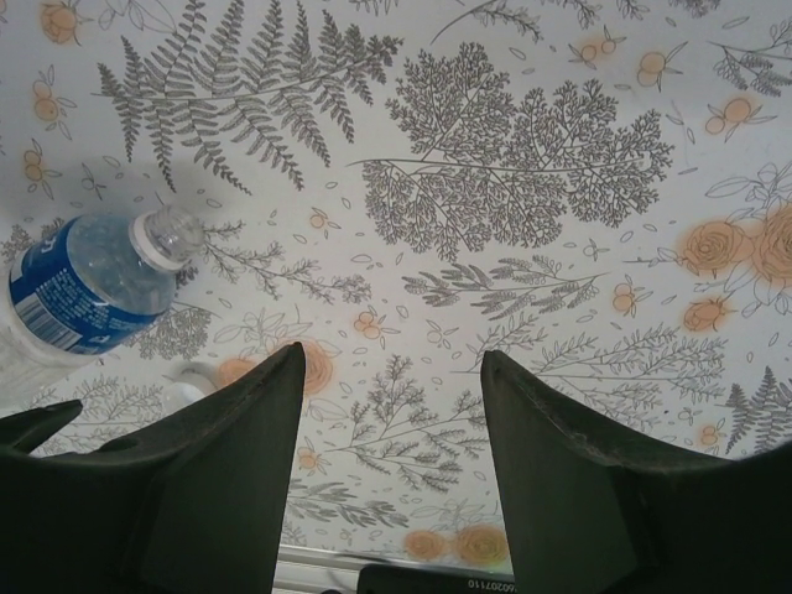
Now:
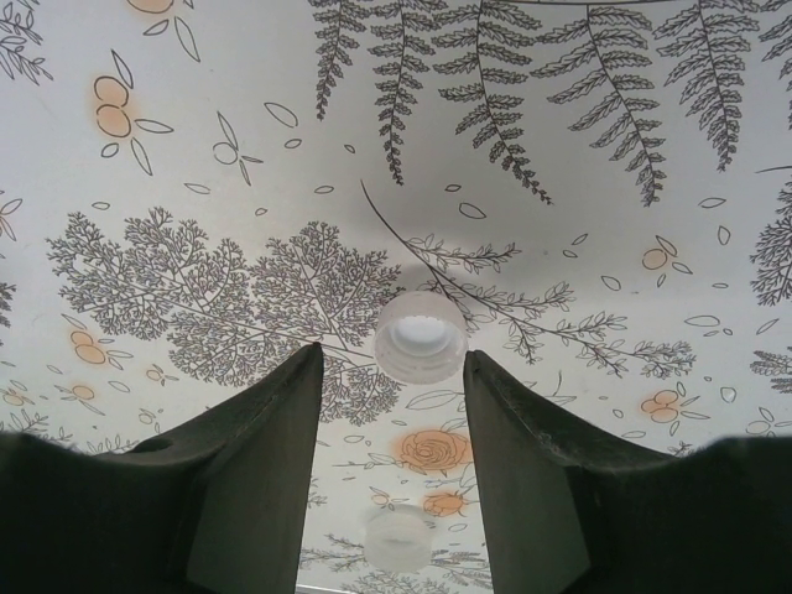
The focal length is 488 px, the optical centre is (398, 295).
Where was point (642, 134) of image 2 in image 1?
[281, 152]
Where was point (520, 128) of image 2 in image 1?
[223, 156]
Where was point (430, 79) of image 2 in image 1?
[175, 137]
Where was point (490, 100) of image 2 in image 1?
[205, 144]
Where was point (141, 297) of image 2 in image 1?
hidden
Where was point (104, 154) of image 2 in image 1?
[30, 190]
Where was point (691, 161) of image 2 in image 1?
[311, 164]
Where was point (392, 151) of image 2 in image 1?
[167, 175]
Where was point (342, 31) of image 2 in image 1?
[132, 120]
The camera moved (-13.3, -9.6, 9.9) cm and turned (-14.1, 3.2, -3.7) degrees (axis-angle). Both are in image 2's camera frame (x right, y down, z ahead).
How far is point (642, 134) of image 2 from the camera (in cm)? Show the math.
In image 1: (281, 152)
Lens distortion: small
Corrected for the turn = (281, 152) rotated by (14.1, -3.2, 3.7) degrees = (251, -5)
Disparity in x = 251 - 642 = -391 px
Pixels from centre = 251 - 398 = -147 px
Depth = (focal length * move right - pixels from centre * move ahead) / disparity = (488 * (-13.3) - (-147) * 9.9) / (-391) = (-6490.4 - (-1455.3)) / (-391) = -5035.1 / (-391) = 12.9 cm
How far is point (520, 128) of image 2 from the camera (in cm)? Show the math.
In image 1: (223, 156)
Lens distortion: small
Corrected for the turn = (223, 156) rotated by (14.1, -3.2, 3.7) degrees = (184, -6)
Disparity in x = 184 - 520 = -336 px
Pixels from centre = 184 - 398 = -214 px
Depth = (focal length * move right - pixels from centre * move ahead) / disparity = (488 * (-13.3) - (-214) * 9.9) / (-336) = (-6490.4 - (-2118.6)) / (-336) = -4371.8 / (-336) = 13.0 cm
